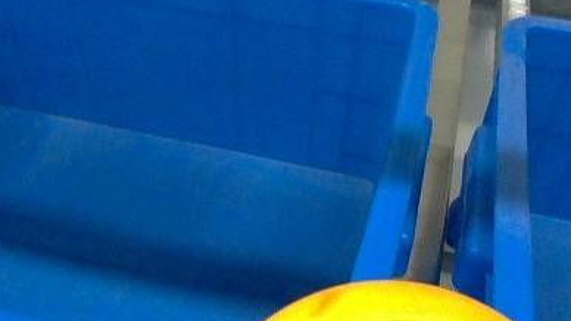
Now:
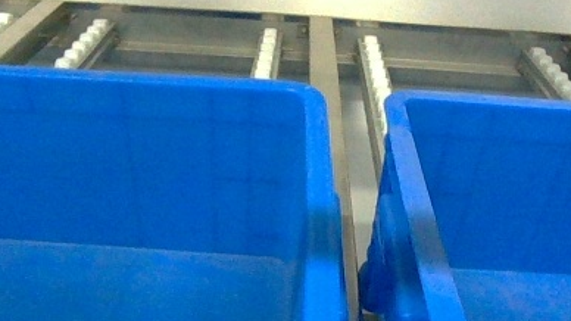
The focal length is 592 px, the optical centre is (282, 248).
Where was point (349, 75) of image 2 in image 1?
[486, 0]
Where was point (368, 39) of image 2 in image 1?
out of view
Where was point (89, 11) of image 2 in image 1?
out of view
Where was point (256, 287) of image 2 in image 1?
[342, 206]
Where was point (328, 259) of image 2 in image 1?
[403, 183]
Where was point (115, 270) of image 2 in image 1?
[210, 169]
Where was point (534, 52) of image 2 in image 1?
out of view
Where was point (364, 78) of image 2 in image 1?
[500, 4]
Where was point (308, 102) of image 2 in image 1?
[419, 19]
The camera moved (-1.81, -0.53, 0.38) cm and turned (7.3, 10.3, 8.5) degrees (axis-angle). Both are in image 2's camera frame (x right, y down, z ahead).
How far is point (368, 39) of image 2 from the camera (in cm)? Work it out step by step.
Same point in image 1: out of view, so can't triangulate
Estimated depth ≈ 96.2 cm
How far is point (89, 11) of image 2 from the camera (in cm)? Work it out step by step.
Same point in image 1: out of view, so can't triangulate
Estimated depth ≈ 99.1 cm
